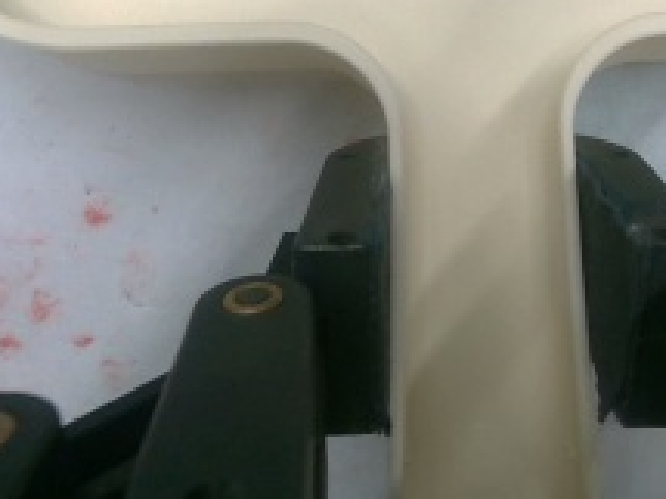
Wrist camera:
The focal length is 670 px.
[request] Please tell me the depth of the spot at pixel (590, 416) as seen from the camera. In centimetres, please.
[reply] 8.7
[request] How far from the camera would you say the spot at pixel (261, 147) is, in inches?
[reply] 4.7
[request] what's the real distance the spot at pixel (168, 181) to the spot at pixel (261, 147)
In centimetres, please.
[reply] 1.7
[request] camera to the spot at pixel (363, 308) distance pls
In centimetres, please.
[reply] 7.0
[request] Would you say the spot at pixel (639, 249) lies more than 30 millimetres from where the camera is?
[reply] yep
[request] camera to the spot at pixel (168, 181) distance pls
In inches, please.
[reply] 4.8
